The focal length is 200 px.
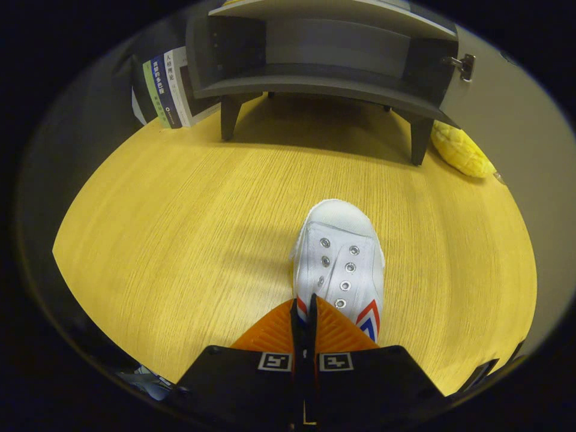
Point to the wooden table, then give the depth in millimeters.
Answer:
[171, 239], 213 millimeters

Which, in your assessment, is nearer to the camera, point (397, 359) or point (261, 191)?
point (397, 359)

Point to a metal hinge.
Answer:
(464, 65)

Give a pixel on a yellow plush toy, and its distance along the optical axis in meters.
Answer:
(462, 152), 0.226 meters

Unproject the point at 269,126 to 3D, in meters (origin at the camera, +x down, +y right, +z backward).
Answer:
(-0.190, -0.038, -0.331)

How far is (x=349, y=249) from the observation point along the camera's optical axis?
6.07 inches

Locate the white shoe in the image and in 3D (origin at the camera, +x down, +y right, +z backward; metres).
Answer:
[338, 258], at (0.039, 0.040, -0.150)

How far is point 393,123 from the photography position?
347 mm

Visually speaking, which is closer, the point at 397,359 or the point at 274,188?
the point at 397,359

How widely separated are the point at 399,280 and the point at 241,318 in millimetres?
170

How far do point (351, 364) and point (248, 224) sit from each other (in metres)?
0.188

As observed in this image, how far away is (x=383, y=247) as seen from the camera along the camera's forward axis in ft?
0.647

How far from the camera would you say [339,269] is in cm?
14.6

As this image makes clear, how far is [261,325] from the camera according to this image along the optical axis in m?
0.103

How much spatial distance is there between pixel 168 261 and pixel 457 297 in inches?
13.98

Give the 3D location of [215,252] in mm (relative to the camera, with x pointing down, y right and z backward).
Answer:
(45, -81, -203)

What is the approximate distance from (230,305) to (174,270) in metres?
0.081

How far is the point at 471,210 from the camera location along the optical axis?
0.719ft

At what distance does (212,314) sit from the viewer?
6.51 inches

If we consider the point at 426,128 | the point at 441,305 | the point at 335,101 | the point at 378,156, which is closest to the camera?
the point at 441,305

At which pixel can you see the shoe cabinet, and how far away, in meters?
(327, 78), 0.192 meters

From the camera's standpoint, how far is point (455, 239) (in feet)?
0.639
